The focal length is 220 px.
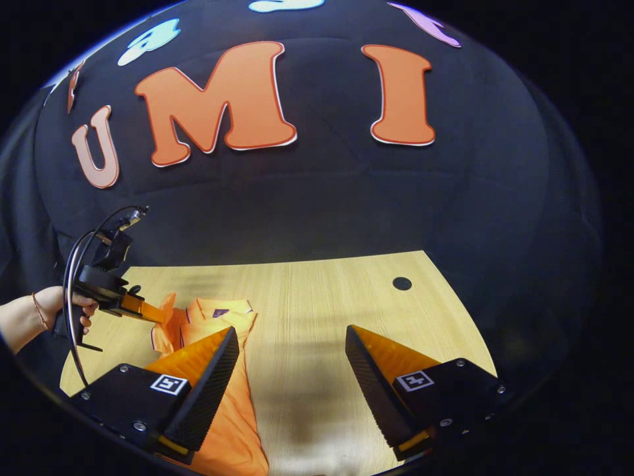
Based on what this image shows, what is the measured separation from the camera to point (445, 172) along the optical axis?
18.45 inches

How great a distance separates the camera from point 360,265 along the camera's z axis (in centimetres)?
62.9

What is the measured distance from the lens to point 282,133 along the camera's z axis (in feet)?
1.339

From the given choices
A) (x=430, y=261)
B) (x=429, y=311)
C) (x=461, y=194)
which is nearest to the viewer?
(x=429, y=311)

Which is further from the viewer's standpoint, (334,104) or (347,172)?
(347,172)

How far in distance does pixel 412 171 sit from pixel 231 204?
481 mm

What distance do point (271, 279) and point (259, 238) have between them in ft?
0.465

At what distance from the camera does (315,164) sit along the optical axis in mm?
464

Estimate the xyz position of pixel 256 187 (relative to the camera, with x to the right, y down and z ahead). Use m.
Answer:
(-0.147, -0.144, 0.496)

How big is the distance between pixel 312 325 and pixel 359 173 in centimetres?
41.2

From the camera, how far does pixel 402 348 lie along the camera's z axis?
4.16 inches

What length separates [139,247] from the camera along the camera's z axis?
0.609 meters

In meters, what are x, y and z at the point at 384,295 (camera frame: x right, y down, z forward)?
(0.177, 0.163, 0.507)

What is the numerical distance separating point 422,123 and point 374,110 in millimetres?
124

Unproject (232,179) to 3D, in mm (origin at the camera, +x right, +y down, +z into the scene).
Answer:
(-204, -167, 477)

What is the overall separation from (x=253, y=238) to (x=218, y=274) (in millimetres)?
191

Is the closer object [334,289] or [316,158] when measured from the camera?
[316,158]

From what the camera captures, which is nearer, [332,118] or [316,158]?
[332,118]

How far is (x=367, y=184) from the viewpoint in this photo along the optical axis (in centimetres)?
50.3

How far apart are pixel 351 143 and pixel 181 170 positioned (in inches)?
16.95

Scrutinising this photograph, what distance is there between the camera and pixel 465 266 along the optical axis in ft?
2.041

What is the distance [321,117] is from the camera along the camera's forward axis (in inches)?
15.26

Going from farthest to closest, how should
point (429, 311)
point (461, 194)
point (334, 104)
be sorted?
point (461, 194)
point (429, 311)
point (334, 104)
